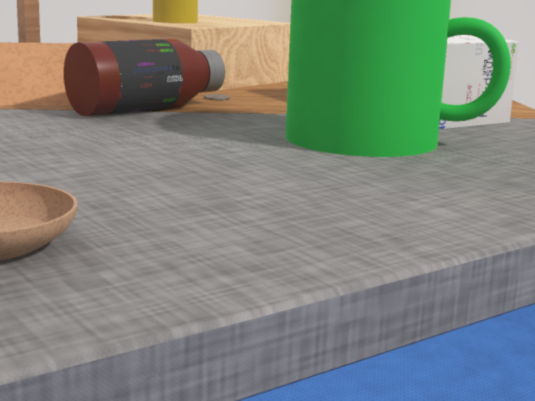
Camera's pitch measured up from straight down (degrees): 74
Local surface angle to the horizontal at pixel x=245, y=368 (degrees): 90
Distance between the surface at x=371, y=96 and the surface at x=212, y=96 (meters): 0.204
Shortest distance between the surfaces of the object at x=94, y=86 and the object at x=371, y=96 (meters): 0.084
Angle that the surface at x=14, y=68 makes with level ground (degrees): 38
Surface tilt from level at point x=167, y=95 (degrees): 61
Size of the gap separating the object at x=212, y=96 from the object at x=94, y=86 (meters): 0.012
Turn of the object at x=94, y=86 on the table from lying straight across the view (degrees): 41
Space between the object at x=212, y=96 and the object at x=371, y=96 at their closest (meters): 0.110
